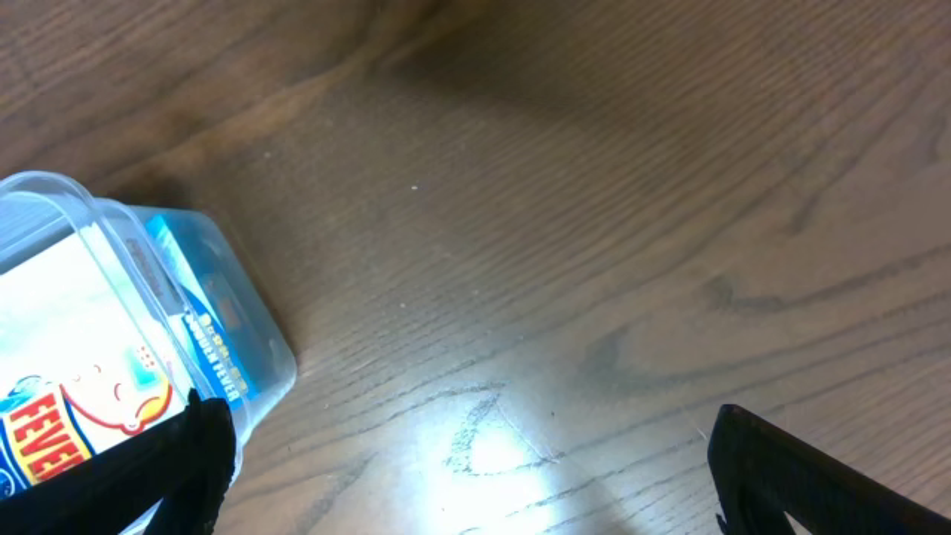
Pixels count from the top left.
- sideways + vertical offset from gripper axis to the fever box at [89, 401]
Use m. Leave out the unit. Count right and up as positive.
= -0.189, -0.088
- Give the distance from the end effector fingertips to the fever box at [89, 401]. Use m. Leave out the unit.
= 0.237
